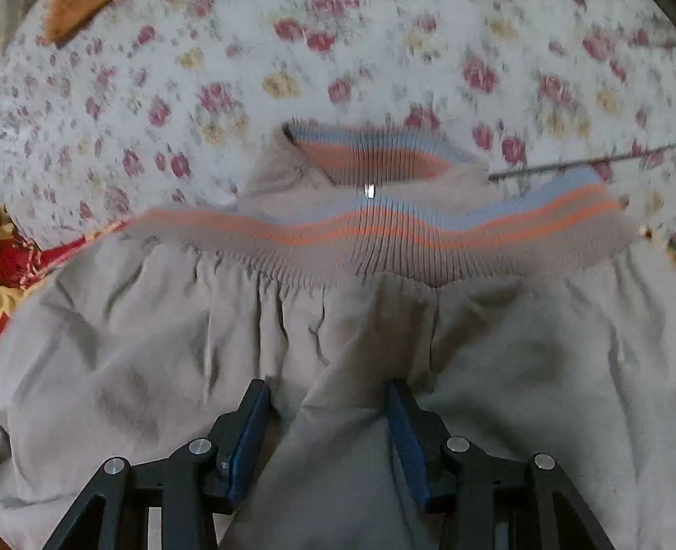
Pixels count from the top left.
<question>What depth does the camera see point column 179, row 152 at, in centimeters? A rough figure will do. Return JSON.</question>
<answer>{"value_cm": 22}</answer>
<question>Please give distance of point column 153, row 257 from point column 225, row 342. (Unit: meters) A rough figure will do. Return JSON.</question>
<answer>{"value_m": 0.07}</answer>
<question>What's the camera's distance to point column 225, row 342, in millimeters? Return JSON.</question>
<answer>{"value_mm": 113}</answer>
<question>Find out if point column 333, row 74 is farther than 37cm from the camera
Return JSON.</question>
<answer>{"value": false}</answer>
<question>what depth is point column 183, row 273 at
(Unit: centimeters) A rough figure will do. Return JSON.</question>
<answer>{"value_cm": 13}</answer>
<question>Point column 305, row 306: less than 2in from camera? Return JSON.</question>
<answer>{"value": false}</answer>
